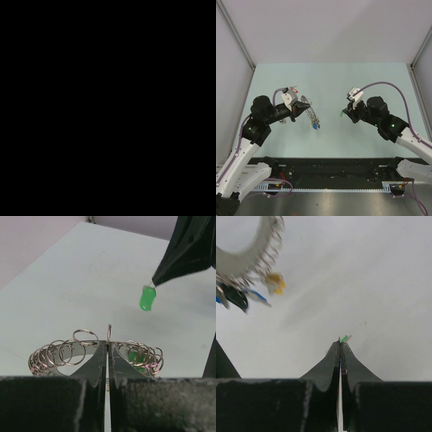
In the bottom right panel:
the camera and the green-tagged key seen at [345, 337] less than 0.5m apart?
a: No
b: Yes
b
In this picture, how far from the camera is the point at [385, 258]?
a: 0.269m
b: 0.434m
b
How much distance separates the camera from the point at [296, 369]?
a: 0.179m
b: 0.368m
b
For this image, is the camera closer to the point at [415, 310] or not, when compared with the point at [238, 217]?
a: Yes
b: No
a
